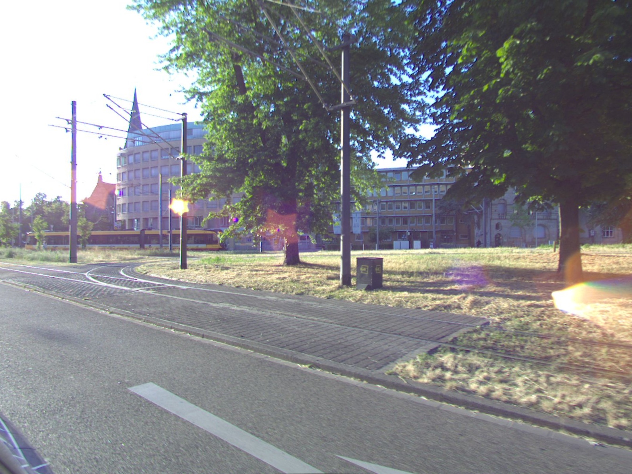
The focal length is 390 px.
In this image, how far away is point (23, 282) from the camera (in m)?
15.4

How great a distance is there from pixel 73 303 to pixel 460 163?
40.7 ft

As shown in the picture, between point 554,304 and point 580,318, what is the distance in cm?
92

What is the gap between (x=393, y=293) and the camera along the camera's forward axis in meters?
10.1

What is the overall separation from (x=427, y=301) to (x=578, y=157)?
4843 mm

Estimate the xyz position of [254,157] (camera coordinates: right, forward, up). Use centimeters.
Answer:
(-243, 1563, 306)

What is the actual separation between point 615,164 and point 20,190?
260ft

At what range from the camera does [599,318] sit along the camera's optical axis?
683 cm

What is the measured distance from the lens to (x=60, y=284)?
1431cm

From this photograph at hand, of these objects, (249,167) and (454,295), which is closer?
(454,295)

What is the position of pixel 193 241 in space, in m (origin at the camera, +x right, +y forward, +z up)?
(-18.76, 60.54, -0.62)

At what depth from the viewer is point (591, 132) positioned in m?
9.60

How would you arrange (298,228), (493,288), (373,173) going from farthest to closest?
1. (373,173)
2. (298,228)
3. (493,288)

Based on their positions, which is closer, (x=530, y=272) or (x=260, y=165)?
(x=530, y=272)

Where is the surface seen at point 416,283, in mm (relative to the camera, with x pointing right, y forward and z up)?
(2911, 11417, -1323)

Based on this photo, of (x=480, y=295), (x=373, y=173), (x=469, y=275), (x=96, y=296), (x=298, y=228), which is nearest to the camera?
(x=480, y=295)

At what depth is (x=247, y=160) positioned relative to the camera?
50.6 ft

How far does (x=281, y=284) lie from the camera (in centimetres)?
1224

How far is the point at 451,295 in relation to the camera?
9343 millimetres

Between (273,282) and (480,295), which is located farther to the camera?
(273,282)

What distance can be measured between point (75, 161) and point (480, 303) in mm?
29415

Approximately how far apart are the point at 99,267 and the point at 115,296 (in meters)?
16.0

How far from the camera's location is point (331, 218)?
52.6 feet
